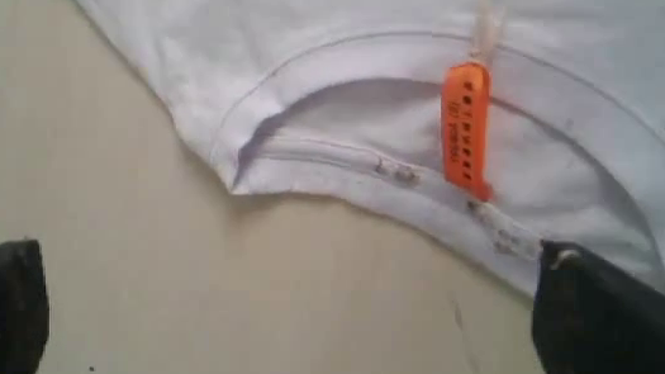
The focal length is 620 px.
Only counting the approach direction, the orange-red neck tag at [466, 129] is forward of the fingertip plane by ten centimetres.
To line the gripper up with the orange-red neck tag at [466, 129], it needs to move six centimetres to the right.
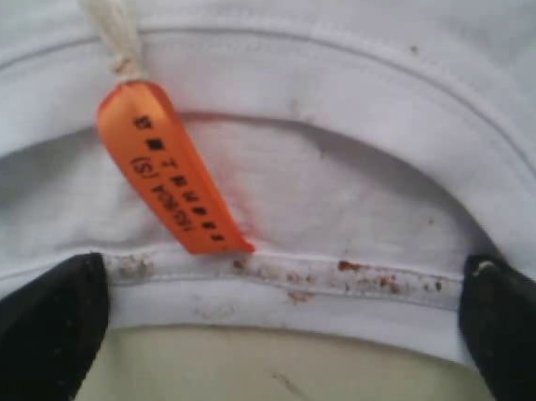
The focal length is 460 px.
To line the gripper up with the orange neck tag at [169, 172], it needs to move two centimetres to the left.
